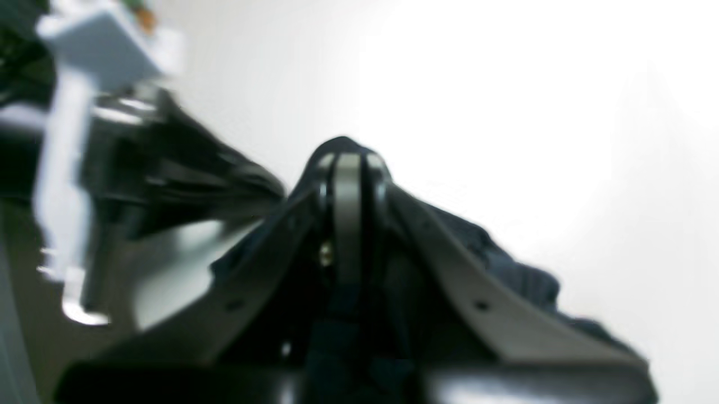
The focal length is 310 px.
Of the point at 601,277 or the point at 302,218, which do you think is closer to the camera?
the point at 302,218

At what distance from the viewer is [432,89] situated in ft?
0.752

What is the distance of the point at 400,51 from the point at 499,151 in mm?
108

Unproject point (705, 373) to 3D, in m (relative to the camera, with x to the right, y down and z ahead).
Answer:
(0.201, 0.100, 0.174)

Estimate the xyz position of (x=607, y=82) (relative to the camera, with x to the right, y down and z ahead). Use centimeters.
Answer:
(17.7, -8.6, 21.8)

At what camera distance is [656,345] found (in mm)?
180

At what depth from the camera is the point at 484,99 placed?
224 mm

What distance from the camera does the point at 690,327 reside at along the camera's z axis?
18.0 cm

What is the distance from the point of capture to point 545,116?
0.712 feet

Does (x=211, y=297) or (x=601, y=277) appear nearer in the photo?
(x=211, y=297)

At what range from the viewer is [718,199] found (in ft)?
0.638

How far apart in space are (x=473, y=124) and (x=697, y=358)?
194 mm

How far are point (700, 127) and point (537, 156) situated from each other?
112mm

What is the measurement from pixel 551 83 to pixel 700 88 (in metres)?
0.101

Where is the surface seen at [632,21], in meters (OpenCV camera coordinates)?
(0.204, -0.136, 0.227)

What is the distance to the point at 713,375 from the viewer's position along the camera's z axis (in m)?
0.174

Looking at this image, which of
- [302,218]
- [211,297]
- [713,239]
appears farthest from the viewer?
[713,239]

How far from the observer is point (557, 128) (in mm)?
214

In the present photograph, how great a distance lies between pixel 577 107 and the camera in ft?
0.710

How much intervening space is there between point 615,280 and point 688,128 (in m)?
0.119

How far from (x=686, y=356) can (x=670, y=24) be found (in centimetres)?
23.1

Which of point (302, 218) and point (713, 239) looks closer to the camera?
point (302, 218)

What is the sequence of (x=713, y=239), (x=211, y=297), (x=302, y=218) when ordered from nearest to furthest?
(x=211, y=297), (x=302, y=218), (x=713, y=239)
